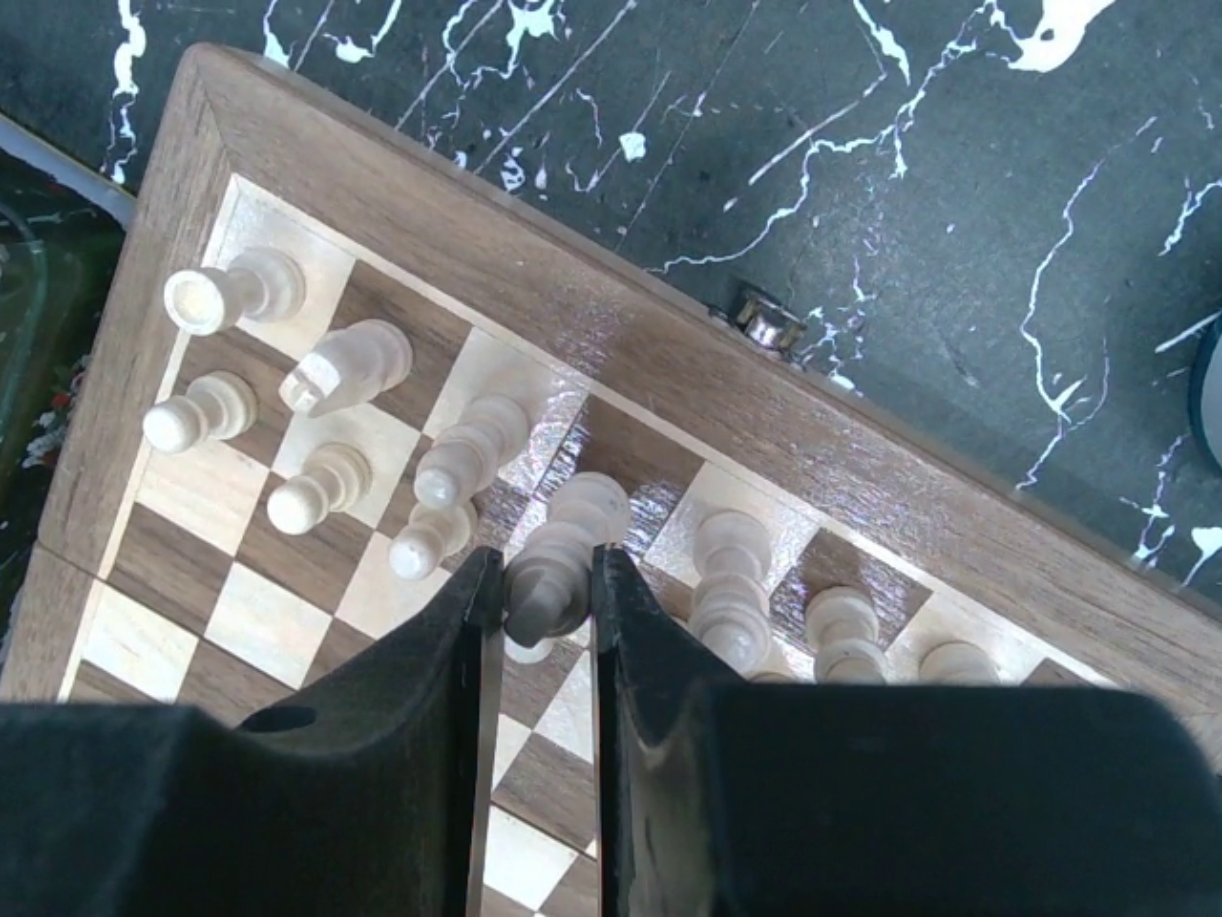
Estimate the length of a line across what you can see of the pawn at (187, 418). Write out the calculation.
Actual span ~ 2.7 cm
Endpoints: (146, 435), (252, 392)
Span in pixels = sqrt((252 - 146)**2 + (435 - 392)**2) = 114 px
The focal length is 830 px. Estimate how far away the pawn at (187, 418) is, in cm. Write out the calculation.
Depth = focal length * actual span / span in pixels = 830 * 2.7 / 114 = 19.7 cm
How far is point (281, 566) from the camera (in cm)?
21.8
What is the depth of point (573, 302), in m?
0.183
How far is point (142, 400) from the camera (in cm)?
20.9
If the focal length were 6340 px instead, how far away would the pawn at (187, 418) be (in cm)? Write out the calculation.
Depth = focal length * actual span / span in pixels = 6340 * 2.7 / 114 = 150.2 cm
